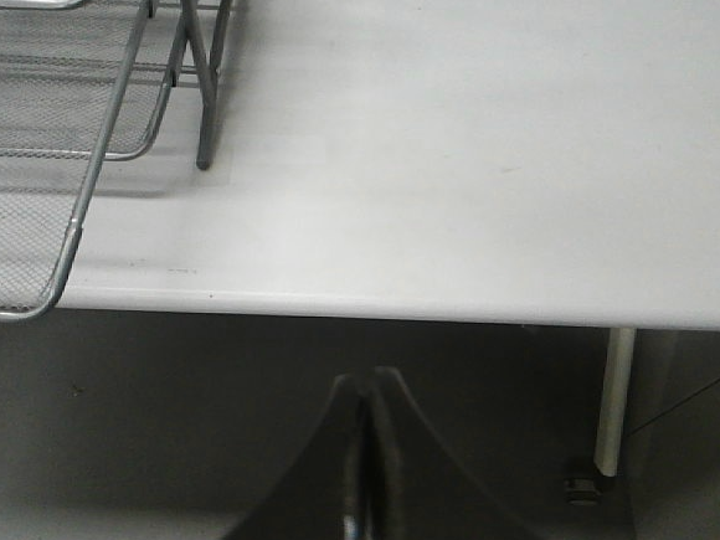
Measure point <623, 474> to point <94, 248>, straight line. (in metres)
~0.908 m.
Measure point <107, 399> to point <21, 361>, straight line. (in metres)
~0.194 m.
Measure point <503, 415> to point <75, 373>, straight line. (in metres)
~0.820 m.
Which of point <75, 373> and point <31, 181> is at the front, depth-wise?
Point <31, 181>.
